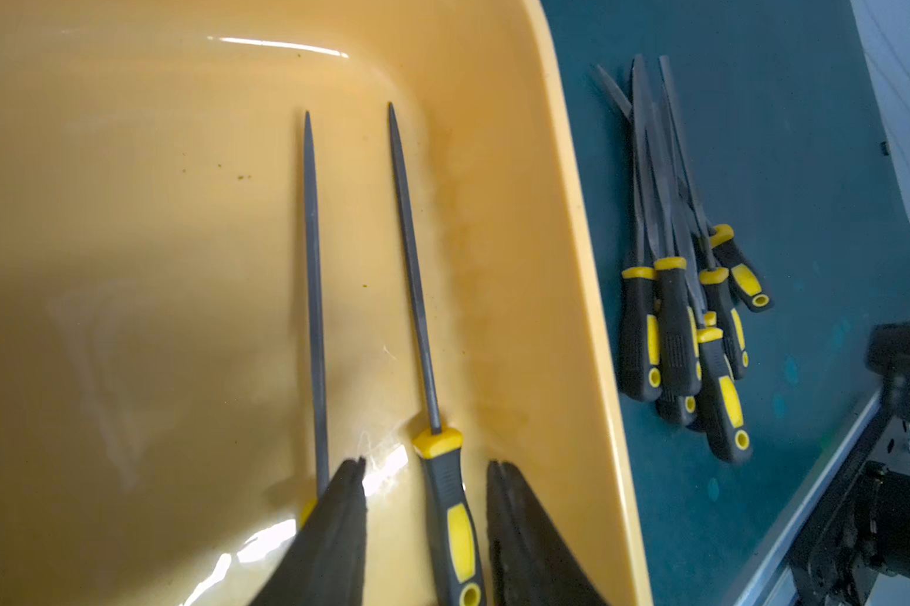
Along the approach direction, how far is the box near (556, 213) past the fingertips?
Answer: I'd say 1.3 inches.
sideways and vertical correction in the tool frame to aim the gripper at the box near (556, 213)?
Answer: You'd move 1.3 inches right and 2.1 inches up.
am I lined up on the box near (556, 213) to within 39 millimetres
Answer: Nope
